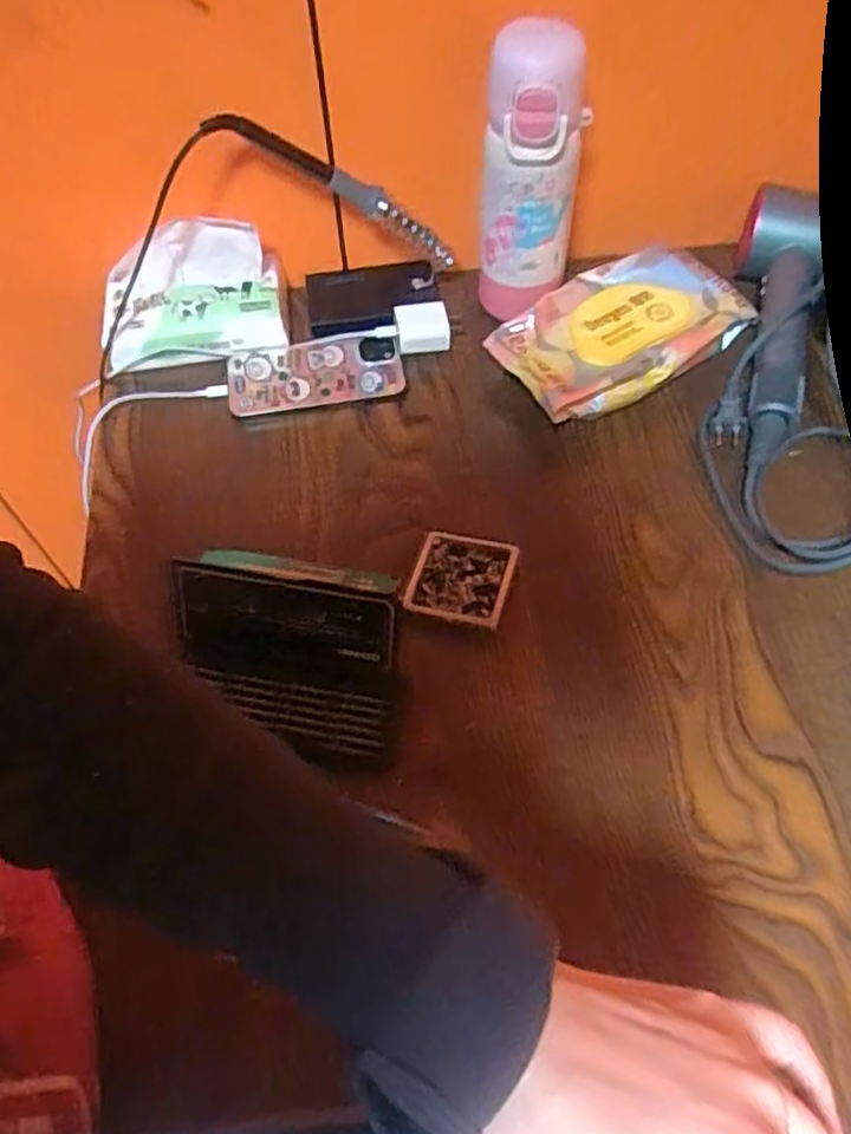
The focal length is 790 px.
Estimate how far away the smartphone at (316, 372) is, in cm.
63.6
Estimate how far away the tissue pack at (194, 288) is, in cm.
63.4
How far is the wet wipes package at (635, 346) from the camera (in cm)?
62.2
